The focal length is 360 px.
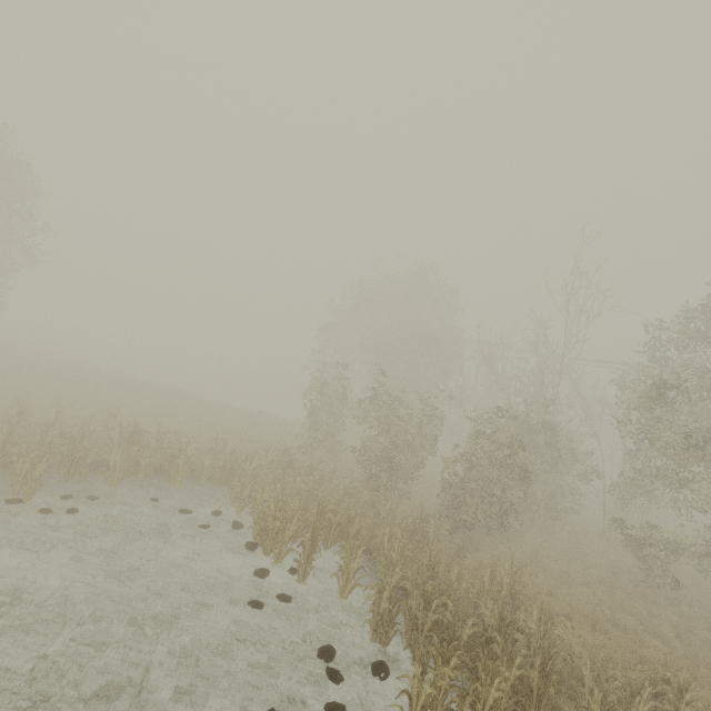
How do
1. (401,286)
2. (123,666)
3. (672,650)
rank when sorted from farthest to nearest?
(401,286)
(672,650)
(123,666)

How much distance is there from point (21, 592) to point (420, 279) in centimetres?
2909

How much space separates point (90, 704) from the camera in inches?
232

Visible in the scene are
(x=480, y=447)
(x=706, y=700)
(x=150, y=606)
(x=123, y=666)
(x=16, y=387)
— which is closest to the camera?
(x=123, y=666)

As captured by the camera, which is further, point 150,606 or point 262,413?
point 262,413

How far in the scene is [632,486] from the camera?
1474 cm

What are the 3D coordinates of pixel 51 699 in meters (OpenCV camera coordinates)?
(-4.97, 5.62, 5.81)

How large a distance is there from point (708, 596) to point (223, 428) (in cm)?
2442

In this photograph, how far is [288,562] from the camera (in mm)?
11039

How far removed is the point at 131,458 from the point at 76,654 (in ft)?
23.0

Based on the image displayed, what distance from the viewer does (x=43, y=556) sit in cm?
867

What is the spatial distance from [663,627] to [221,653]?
14.1 meters

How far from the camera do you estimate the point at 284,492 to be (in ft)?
43.6

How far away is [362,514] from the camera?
12445 millimetres

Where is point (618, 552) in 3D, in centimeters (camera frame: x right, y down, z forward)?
(1403, 1053, 1898)

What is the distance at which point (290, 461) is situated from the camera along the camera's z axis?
51.2 feet

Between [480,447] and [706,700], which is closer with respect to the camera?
[706,700]

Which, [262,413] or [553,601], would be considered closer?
[553,601]

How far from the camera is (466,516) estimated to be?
49.1 ft

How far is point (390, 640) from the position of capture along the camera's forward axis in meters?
8.43

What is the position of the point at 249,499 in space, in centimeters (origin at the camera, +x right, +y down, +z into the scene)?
(-414, 562, 1388)

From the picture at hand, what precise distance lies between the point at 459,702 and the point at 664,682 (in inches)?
189
